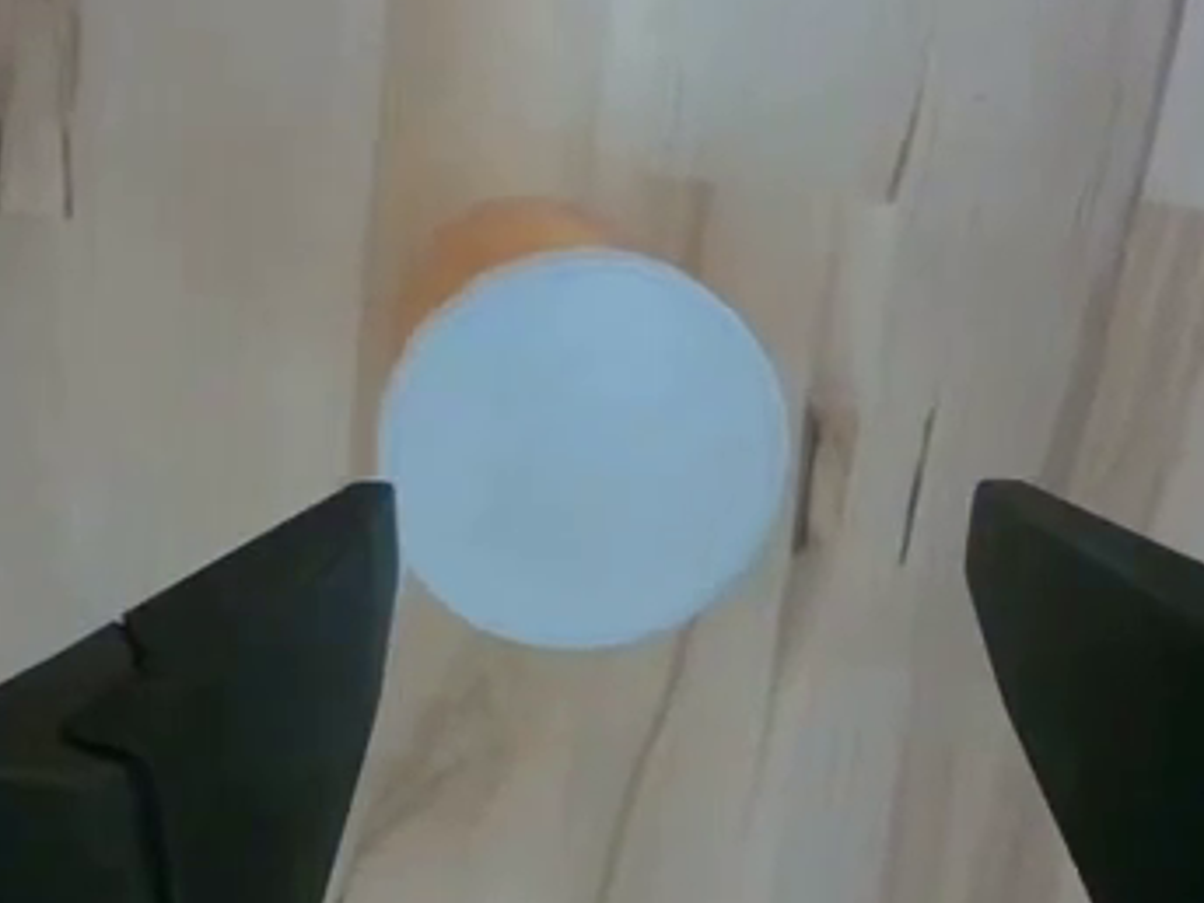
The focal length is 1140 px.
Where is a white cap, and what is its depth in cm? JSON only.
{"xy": [586, 442], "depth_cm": 12.1}
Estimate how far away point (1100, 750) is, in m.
0.08
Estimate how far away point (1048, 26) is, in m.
0.19
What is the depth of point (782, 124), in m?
0.18
